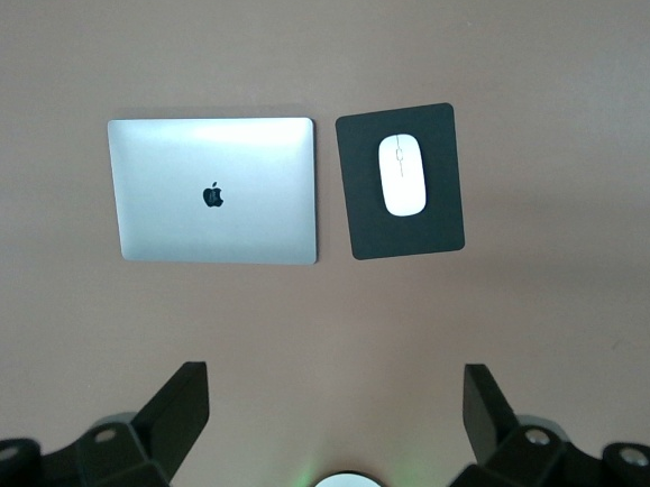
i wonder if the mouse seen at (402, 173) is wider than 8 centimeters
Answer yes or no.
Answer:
No.
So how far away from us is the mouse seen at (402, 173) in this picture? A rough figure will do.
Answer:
Close to 0.60 meters.
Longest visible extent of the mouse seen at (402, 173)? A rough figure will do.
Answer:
My estimate is 0.11 meters.
